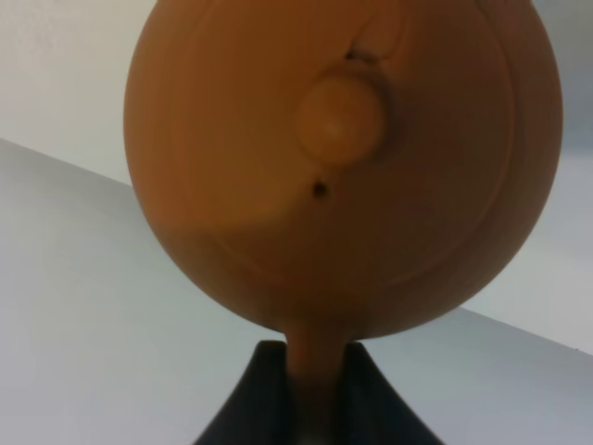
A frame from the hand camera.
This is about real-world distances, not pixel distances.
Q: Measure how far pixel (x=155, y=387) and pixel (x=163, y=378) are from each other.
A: Roughly 0.8 centimetres
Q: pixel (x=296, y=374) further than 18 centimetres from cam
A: No
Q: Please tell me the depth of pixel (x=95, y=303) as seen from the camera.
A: Roughly 43.0 centimetres
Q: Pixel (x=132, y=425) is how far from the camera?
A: Roughly 39.5 centimetres
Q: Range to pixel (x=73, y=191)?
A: Roughly 46.8 centimetres
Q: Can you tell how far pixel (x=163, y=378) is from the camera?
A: Roughly 40.7 centimetres
